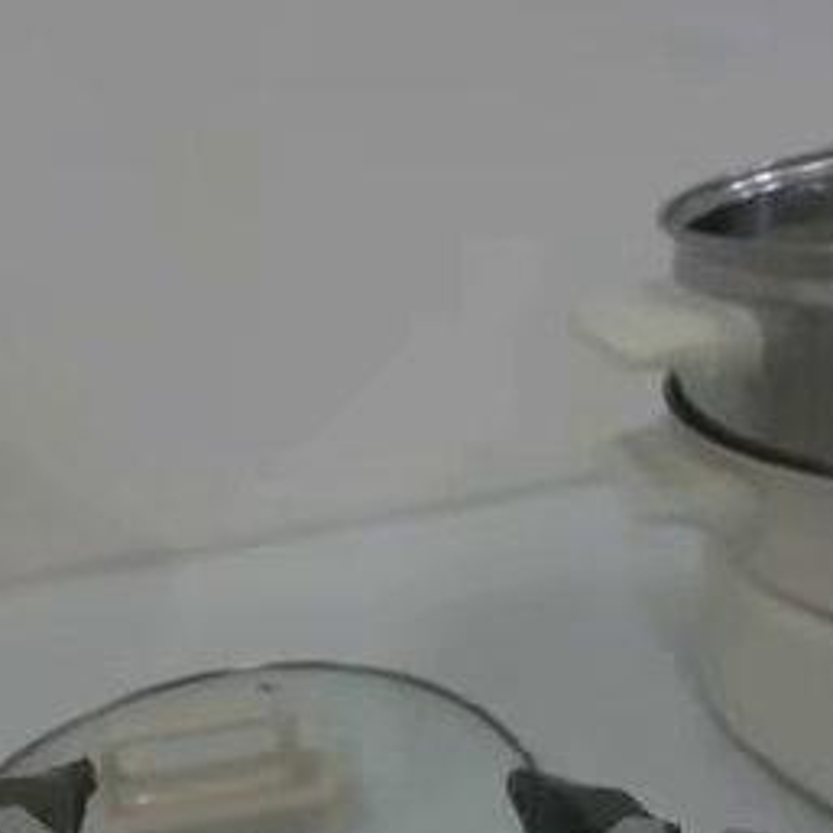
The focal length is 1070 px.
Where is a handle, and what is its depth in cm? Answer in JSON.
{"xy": [659, 325], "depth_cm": 37.3}
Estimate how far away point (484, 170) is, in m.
0.670
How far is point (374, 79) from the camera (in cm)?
65.3
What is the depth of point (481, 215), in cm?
68.1
